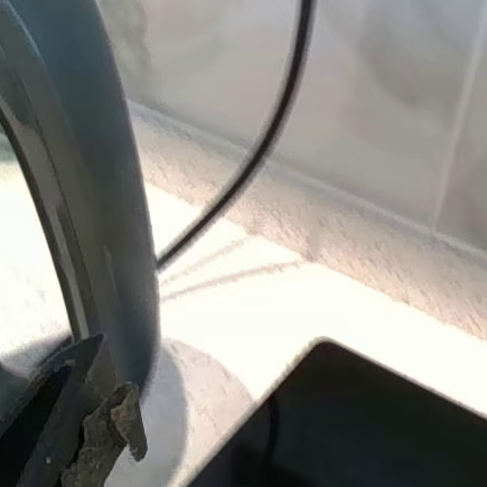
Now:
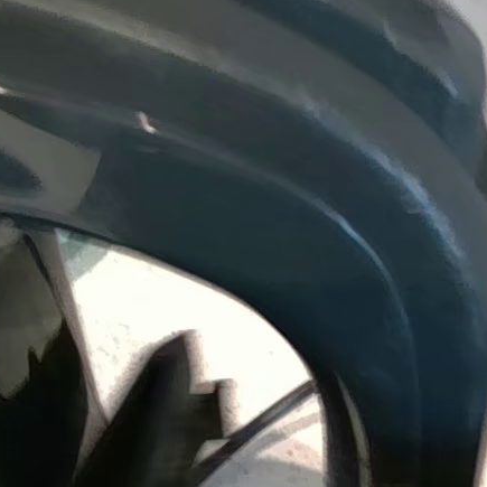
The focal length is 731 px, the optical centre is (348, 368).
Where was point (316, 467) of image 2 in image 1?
[168, 332]
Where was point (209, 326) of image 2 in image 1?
hidden
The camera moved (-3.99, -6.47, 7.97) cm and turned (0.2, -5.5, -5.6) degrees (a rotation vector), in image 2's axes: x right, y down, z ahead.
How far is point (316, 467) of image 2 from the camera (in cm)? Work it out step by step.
In image 1: (168, 332)
Lens distortion: small
Without the rotation = (168, 332) rotated by (-0.2, 5.5, 5.6) degrees = (245, 322)
Shift in y = 322 − 467 = -145 px
Pixels from centre = 322 − 368 = -46 px
Depth = (focal length × move down − pixels from centre × move ahead) / shift = (731 × (-6.47) − (-46) × 7.97) / (-145) = (-4729.57 − (-366.62)) / (-145) = -4362.95 / (-145) = 30.1 cm
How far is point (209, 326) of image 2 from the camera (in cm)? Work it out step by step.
In image 1: hidden, so can't triangulate
Depth by eye ≈ 34.5 cm
